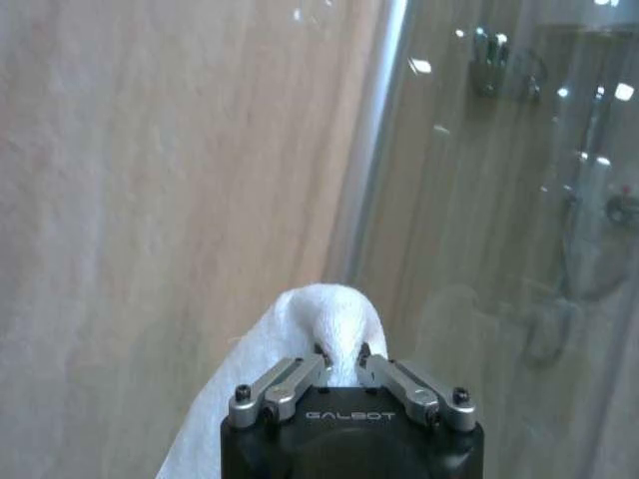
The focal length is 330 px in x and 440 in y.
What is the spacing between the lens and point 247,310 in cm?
39.1

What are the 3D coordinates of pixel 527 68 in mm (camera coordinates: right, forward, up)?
(278, 443, 178)

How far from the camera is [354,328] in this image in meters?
0.173

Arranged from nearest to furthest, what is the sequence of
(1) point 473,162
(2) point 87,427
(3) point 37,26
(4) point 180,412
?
(3) point 37,26, (2) point 87,427, (4) point 180,412, (1) point 473,162

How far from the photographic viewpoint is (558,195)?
41.3 centimetres

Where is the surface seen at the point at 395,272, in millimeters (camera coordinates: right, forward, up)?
(110, 500, -35)

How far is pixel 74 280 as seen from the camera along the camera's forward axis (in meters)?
0.237

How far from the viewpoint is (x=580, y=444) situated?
38.1 centimetres

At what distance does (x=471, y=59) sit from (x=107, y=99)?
46.4 cm

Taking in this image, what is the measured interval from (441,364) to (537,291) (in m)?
0.141

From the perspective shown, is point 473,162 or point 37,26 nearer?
point 37,26

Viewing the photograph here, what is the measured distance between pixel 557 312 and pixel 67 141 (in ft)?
1.680

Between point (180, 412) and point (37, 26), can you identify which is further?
point (180, 412)

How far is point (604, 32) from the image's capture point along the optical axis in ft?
1.342

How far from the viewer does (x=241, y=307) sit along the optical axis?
38.2 cm

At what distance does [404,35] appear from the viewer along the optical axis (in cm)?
52.3

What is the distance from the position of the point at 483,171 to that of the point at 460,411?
401mm

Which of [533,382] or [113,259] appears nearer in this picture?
[113,259]

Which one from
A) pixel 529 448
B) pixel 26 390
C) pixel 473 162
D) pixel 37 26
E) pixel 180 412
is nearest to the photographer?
pixel 37 26

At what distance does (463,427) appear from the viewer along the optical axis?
11.4 cm

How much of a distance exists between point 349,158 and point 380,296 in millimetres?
171

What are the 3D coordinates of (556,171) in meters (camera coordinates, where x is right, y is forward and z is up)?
(0.299, 0.417, 0.069)

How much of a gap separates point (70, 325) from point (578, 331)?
520 mm
